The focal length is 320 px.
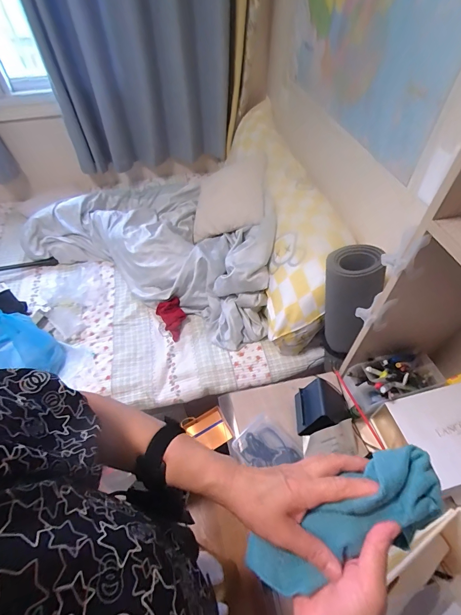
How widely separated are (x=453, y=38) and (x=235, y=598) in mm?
1643

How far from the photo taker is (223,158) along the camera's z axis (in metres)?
1.869

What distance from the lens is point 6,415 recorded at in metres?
0.258

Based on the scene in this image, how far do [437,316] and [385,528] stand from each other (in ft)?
1.937

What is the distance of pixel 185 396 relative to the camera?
1.177 m

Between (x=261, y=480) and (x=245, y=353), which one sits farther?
(x=245, y=353)

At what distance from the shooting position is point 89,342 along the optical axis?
1.309 meters

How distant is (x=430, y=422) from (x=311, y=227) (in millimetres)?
761

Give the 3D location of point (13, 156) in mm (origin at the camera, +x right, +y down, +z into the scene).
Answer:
(-1224, -850, 1783)

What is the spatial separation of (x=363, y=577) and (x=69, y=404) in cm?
30.5

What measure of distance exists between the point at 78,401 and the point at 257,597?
1.129m

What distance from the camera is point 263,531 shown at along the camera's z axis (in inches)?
12.10

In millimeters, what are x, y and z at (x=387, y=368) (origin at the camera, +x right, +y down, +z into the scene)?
(379, 146, 765)

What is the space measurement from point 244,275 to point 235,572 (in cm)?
102.8

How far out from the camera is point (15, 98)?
1.470 metres

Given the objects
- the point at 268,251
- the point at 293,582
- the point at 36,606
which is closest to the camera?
the point at 36,606

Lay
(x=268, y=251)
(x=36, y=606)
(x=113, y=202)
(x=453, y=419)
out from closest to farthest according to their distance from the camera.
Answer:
(x=36, y=606) → (x=453, y=419) → (x=268, y=251) → (x=113, y=202)

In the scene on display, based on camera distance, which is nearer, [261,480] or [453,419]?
[261,480]

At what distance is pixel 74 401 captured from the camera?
0.321 m

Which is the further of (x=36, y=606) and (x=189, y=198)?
(x=189, y=198)

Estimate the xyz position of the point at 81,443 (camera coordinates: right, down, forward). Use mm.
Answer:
(-136, 124, 289)

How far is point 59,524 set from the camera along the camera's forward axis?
203 millimetres

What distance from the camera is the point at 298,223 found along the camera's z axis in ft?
4.065
